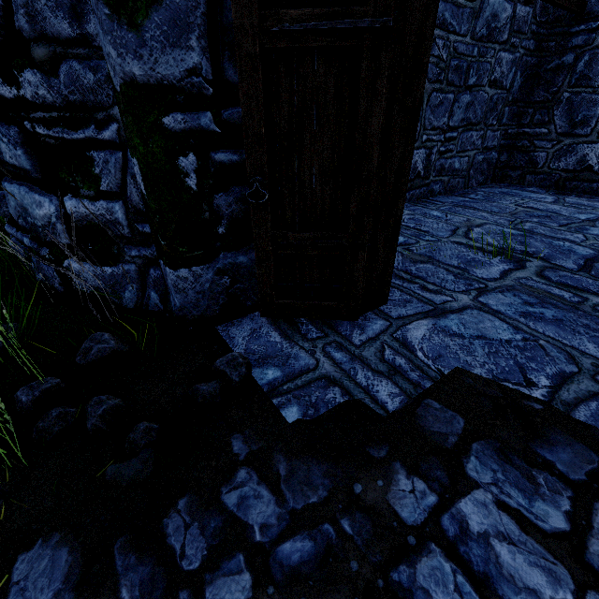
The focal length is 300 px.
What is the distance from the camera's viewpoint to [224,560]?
1.16 metres

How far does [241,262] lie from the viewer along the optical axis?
233 centimetres

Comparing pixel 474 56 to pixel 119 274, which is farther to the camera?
pixel 474 56

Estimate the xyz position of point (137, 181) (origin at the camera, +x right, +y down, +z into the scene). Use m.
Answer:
(-1.19, -0.87, 2.20)

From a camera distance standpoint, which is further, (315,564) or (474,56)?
(474,56)

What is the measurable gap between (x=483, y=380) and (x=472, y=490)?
0.78 meters

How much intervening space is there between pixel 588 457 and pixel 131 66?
118 inches

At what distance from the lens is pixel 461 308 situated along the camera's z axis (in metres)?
2.65

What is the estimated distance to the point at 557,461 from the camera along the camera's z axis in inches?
57.7

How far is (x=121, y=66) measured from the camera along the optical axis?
153 cm

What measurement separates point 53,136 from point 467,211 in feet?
18.4

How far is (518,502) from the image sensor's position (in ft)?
4.32

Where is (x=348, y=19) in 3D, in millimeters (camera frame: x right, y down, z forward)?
(243, -1387, 1482)

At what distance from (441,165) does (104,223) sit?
592cm

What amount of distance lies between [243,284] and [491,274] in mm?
2617

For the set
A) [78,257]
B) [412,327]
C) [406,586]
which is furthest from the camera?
[78,257]

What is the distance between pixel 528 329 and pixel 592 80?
6.62 meters

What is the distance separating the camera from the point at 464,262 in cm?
346

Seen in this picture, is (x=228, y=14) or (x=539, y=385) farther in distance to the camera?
(x=539, y=385)

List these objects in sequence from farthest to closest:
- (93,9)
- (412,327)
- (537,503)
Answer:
(412,327) → (93,9) → (537,503)

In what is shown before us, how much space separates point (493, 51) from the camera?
5332 millimetres

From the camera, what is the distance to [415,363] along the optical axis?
2.07m

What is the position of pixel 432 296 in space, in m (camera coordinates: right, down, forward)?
(1.26, -0.03, 2.83)
